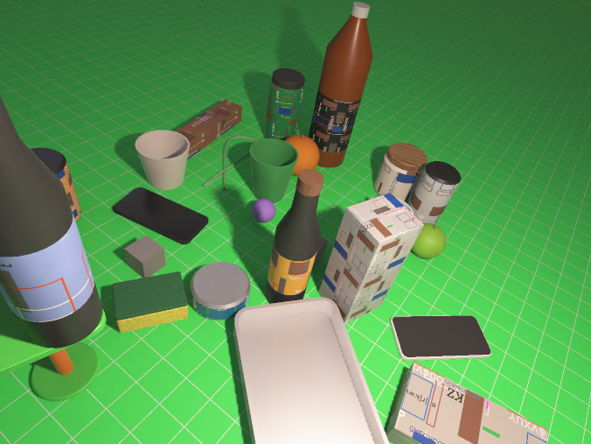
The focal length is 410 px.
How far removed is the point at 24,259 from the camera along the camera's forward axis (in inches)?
10.32

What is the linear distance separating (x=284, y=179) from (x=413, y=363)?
0.375m

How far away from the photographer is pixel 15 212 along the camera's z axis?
24.2 cm

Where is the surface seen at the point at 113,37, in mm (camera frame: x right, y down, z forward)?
(-508, -515, 1166)

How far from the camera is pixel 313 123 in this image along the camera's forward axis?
2.762ft

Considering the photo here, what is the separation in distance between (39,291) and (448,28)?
6.137 ft

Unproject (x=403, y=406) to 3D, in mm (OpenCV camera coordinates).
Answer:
(132, 225, 489)

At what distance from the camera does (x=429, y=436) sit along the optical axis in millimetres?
468

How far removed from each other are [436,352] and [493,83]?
1.126 metres

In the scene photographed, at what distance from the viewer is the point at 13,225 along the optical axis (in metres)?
0.244

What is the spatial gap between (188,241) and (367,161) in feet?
1.498

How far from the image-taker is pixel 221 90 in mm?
1049

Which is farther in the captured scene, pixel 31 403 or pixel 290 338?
pixel 290 338

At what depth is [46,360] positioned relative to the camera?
0.499 m

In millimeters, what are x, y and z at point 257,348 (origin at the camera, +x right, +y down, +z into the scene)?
(-52, 174, 555)

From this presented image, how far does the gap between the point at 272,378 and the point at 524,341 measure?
408 millimetres

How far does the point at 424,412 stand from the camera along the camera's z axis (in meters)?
0.488

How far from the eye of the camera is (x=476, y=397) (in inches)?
20.16

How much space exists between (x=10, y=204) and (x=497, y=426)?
1.796 feet
